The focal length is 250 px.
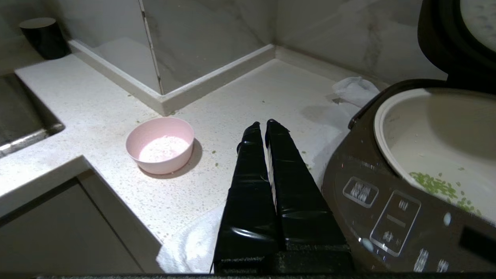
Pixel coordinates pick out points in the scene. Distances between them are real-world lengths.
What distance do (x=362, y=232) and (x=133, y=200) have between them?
1.174ft

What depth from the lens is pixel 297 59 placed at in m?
0.75

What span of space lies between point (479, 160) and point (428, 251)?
30.1 cm

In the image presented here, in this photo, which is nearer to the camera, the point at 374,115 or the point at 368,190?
the point at 368,190

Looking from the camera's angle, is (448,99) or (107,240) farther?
(107,240)

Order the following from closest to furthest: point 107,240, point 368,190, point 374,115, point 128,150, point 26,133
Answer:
point 368,190 < point 374,115 < point 128,150 < point 107,240 < point 26,133

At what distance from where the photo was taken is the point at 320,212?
79 millimetres

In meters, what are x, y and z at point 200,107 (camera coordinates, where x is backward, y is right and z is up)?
(-0.599, -0.113, 0.074)

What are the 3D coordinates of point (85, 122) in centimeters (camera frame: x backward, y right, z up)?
(-55.2, -35.6, 3.6)

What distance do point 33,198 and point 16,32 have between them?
2.067ft

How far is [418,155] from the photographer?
392 millimetres

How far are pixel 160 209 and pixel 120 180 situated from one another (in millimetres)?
103

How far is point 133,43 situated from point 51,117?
29.2 centimetres

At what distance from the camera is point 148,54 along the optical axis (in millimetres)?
505

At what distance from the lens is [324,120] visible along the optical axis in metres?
0.56

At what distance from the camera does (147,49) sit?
497mm

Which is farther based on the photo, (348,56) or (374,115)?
(348,56)

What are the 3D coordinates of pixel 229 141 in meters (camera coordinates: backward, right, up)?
(-0.514, -0.037, -0.005)

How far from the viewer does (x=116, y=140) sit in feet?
1.68

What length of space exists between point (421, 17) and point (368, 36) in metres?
0.32

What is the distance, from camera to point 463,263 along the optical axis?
151mm

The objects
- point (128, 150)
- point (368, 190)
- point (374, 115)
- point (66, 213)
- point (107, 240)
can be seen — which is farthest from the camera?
point (107, 240)

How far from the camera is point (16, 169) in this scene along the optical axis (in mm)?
452
